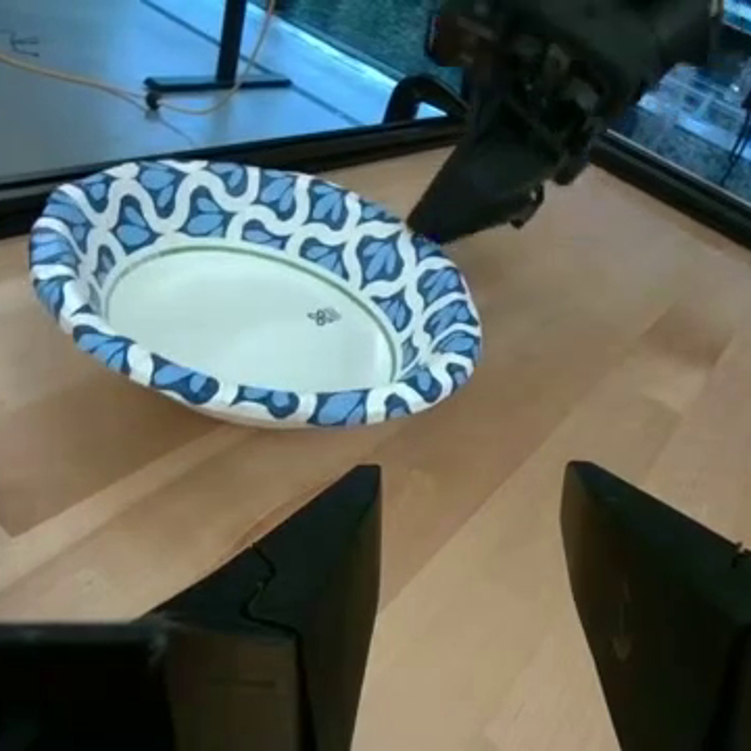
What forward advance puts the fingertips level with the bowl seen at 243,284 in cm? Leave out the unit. 21.5
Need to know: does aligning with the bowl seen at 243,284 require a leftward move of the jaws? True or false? True
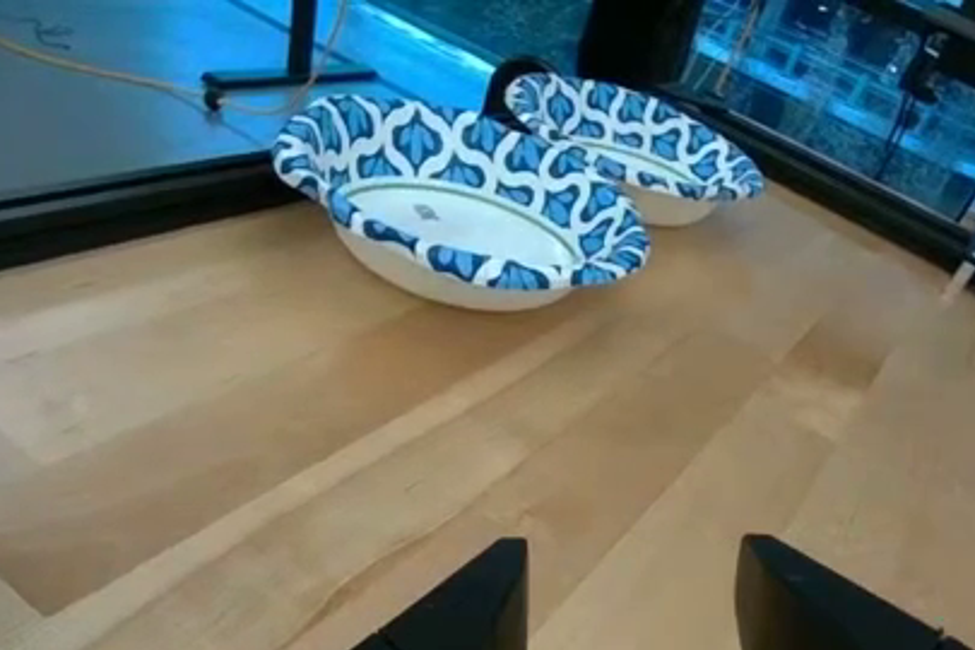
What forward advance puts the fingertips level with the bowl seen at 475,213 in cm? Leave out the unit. 35.2
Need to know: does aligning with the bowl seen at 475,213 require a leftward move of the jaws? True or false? True
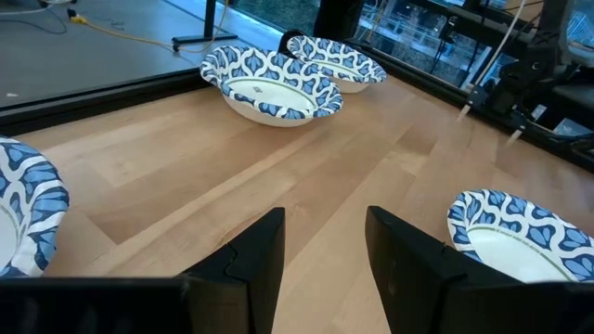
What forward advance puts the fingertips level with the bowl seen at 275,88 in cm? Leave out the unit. 35.7
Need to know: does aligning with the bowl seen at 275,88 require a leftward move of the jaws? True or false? True
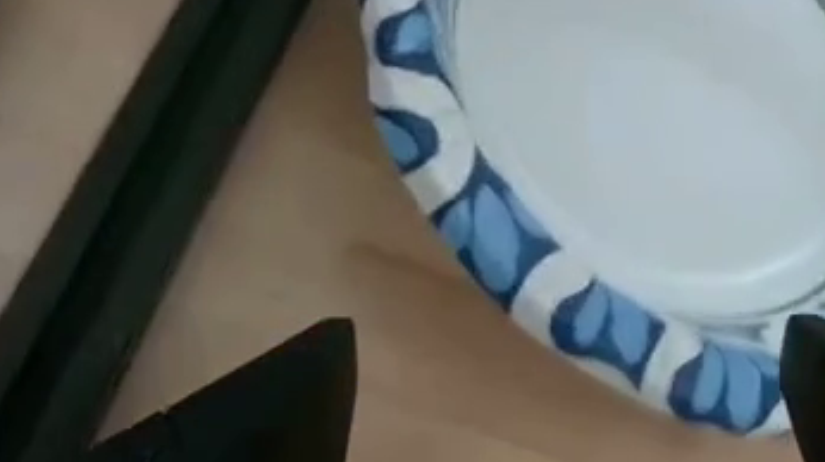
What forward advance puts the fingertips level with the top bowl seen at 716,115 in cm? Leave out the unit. 11.1
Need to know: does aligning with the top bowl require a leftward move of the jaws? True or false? False
